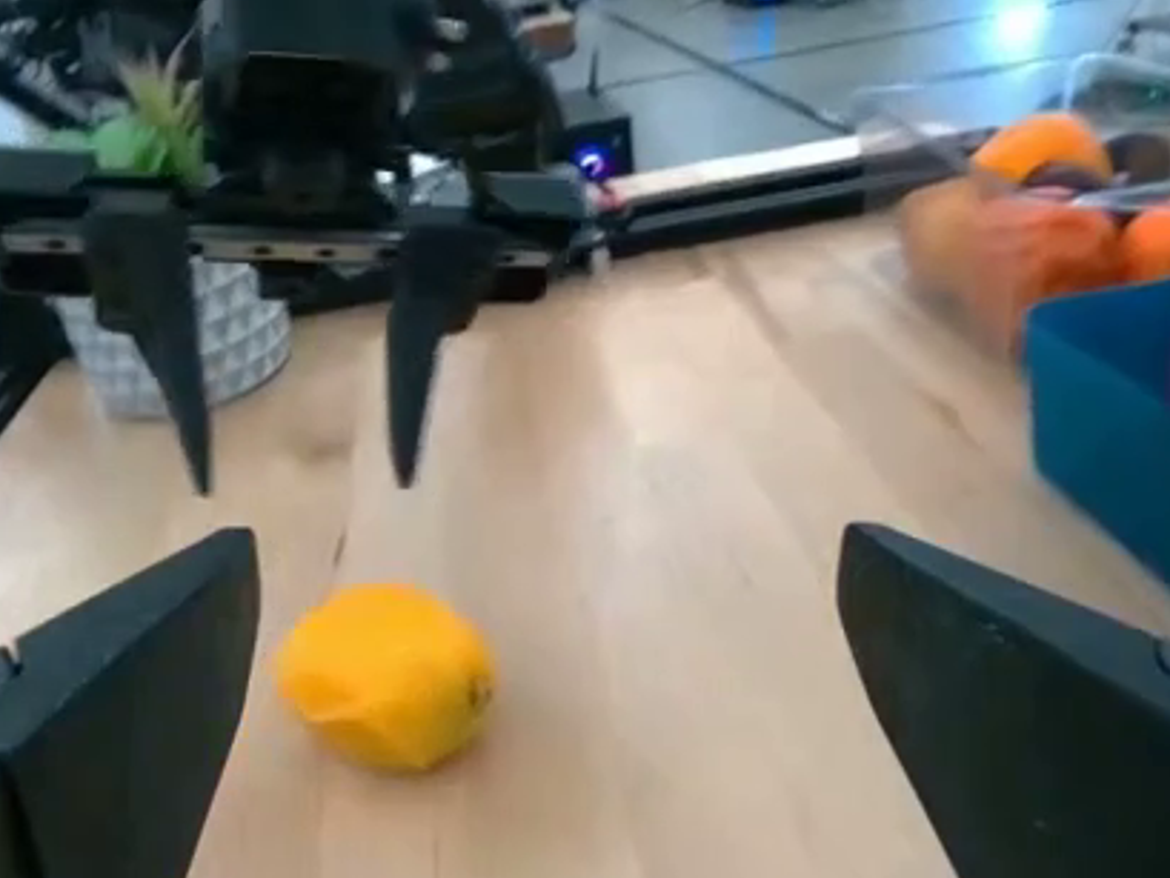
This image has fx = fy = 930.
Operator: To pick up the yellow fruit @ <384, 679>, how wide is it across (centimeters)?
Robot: 6.4
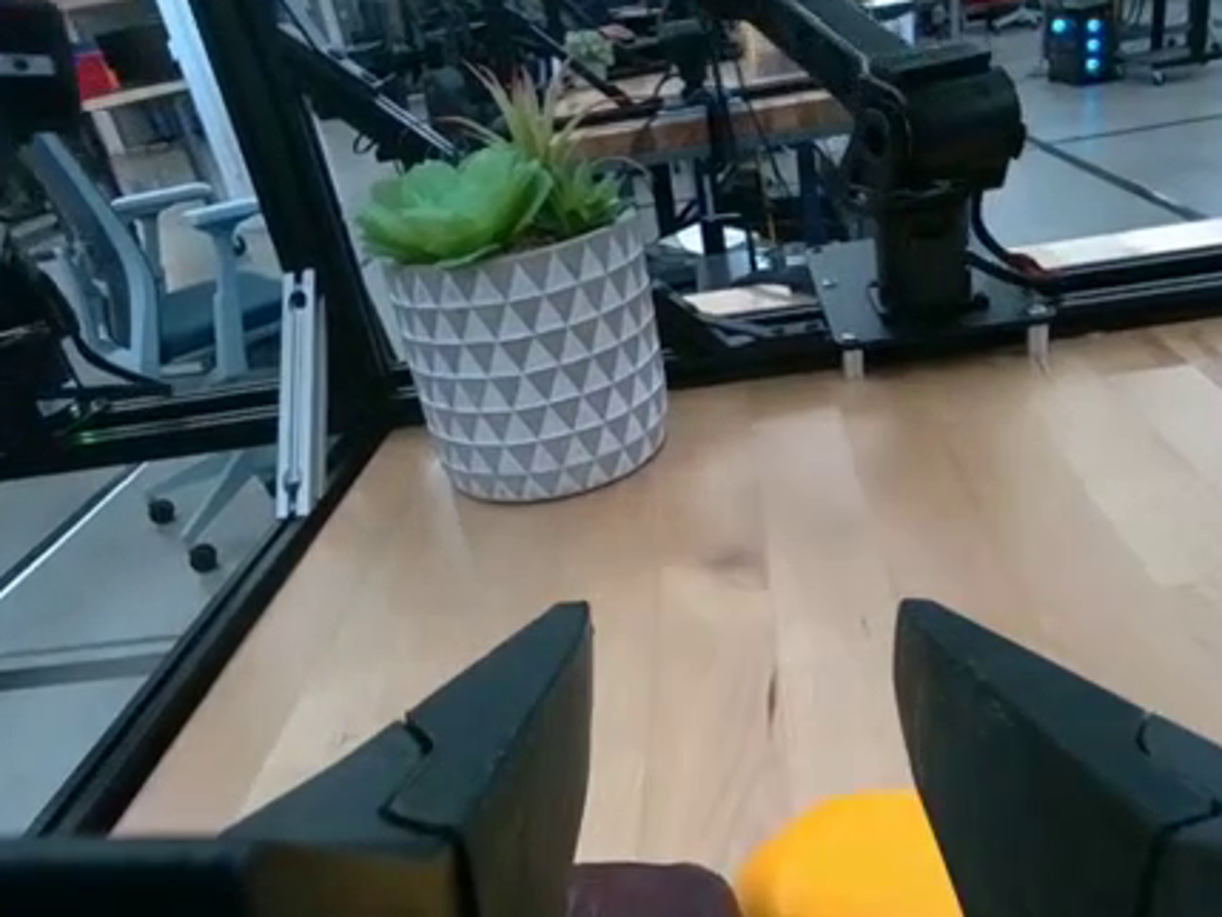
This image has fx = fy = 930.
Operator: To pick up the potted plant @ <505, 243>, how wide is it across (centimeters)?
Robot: 12.6
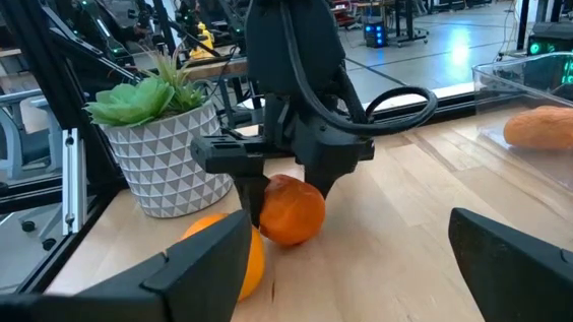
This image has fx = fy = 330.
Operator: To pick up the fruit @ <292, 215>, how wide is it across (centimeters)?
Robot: 5.9
